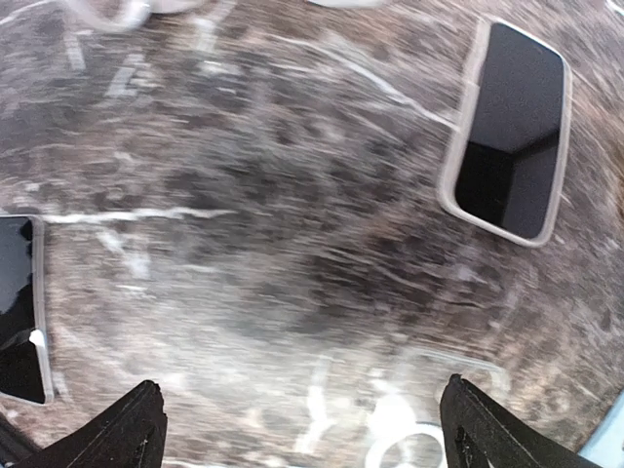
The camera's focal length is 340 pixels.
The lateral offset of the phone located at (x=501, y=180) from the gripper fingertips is 114 mm right.
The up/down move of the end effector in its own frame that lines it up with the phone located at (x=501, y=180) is 43 mm up.
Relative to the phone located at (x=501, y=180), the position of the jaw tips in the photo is lower.
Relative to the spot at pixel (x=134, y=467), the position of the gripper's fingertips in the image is higher.
